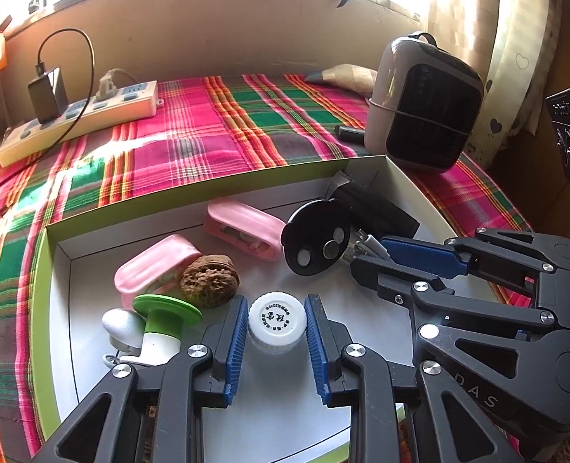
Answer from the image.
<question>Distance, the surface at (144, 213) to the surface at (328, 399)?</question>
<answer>5.1 in.</answer>
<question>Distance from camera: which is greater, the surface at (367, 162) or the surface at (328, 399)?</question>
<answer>The surface at (367, 162).</answer>
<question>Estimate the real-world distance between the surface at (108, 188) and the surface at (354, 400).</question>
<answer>8.4 in.</answer>
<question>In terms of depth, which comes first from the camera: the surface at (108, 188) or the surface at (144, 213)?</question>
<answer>The surface at (144, 213).</answer>
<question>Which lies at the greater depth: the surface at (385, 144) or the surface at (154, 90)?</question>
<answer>The surface at (154, 90).</answer>
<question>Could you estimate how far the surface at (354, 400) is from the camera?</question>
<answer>2.6 in.</answer>
